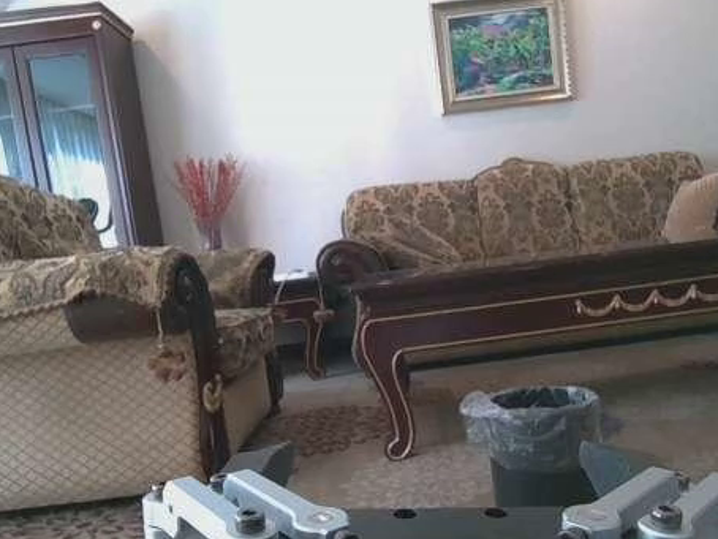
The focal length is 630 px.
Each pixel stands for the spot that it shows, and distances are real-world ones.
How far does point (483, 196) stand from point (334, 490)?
7.632ft

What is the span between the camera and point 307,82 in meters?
3.843

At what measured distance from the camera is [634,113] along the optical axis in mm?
3726

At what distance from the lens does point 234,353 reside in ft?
6.000

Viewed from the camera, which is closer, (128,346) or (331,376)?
(128,346)

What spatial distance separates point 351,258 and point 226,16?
187.0 cm

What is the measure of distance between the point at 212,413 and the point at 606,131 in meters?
3.076

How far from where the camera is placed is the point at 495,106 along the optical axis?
12.395 feet

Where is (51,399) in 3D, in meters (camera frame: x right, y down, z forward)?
(-0.775, 0.330, 1.607)

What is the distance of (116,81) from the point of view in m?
3.592

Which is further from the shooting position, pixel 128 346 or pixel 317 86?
pixel 317 86

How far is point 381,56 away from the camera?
12.505ft

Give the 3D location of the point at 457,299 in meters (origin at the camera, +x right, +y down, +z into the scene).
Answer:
(0.274, 0.084, 1.706)

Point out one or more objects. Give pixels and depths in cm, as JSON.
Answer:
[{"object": "bin", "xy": [535, 430], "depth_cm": 110.5}, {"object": "table", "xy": [641, 297], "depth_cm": 168.6}]

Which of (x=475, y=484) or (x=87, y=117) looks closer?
(x=475, y=484)

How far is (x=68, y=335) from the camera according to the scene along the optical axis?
1489mm

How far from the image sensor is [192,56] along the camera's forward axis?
12.722 feet

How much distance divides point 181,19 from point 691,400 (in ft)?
11.365
